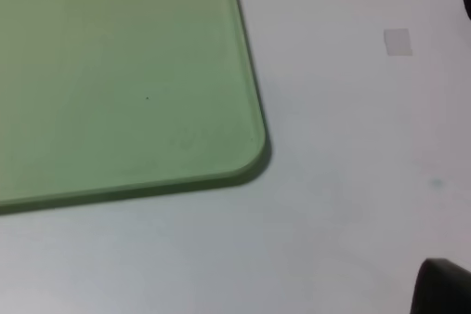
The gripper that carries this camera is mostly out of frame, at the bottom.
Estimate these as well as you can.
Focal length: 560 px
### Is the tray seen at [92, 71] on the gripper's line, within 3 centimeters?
no

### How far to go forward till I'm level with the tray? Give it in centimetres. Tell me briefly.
34.7 centimeters forward.

